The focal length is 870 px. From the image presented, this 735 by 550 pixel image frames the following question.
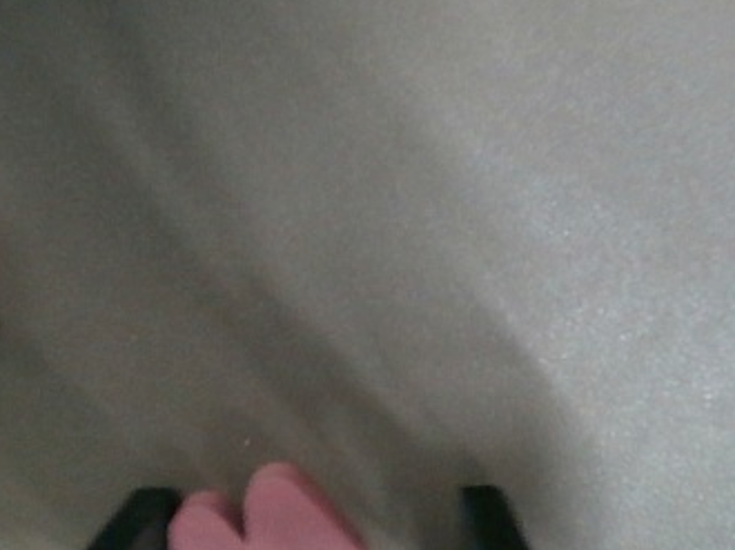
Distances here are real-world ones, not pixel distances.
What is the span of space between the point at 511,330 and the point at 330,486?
42mm

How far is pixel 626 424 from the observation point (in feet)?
0.504

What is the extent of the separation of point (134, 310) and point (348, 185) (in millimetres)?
43

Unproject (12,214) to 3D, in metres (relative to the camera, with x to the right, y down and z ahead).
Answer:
(-0.062, -0.011, 0.150)

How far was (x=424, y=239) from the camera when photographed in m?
0.149

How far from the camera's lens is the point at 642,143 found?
14.7 centimetres

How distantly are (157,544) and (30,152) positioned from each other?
71 mm

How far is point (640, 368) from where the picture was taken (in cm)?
15.2

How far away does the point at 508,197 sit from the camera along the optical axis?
14.8cm

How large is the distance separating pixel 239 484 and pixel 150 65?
0.246 ft

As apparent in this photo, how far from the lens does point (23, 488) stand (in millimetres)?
157

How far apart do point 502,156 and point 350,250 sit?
0.031 meters

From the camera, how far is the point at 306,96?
14.6cm

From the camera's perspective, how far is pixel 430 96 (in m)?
0.146

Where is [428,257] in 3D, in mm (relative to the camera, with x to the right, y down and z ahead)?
(11, -3, 150)

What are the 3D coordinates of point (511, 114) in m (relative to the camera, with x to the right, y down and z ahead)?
(0.025, -0.028, 0.146)

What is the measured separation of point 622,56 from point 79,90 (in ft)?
0.307

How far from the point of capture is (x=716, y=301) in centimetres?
15.0
